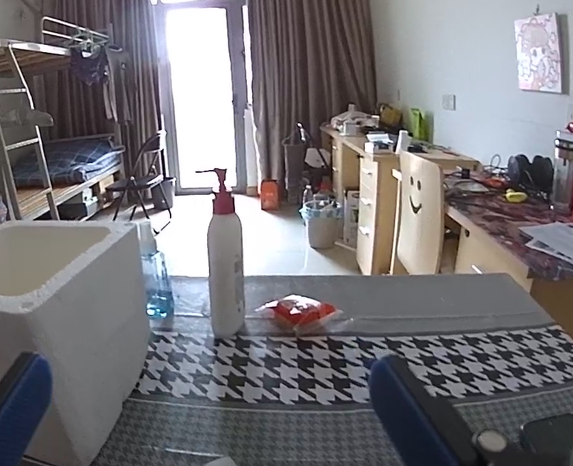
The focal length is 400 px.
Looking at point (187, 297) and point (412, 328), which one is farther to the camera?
point (187, 297)

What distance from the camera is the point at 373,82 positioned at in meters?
3.625

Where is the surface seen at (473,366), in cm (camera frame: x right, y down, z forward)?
(22.0, 14.7, 40.4)

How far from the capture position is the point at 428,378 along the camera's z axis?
39.1 centimetres

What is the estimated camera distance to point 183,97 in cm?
374.0

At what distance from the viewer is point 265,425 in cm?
33.0

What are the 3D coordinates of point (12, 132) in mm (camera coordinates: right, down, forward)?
(-1475, -575, 1762)

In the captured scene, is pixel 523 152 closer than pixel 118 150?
Yes

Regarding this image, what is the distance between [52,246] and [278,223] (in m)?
2.862

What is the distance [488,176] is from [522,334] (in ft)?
3.417

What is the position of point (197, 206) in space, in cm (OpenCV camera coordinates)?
(-82.3, -24.4, 365.2)

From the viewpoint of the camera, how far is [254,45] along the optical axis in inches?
137.27

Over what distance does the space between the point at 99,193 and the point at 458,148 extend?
284.2 centimetres

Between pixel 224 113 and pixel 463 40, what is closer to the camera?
pixel 463 40

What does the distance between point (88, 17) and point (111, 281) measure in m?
4.093

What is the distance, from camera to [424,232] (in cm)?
120.0

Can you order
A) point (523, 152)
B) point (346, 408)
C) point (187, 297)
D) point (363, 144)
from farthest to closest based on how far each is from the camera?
point (363, 144), point (523, 152), point (187, 297), point (346, 408)

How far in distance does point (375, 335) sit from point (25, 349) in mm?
383

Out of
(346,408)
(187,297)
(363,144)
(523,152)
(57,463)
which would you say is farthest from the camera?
(363,144)

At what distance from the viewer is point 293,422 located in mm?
334

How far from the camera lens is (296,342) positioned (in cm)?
45.4

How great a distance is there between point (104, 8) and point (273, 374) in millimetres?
4088

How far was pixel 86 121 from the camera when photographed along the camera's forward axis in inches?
140.31
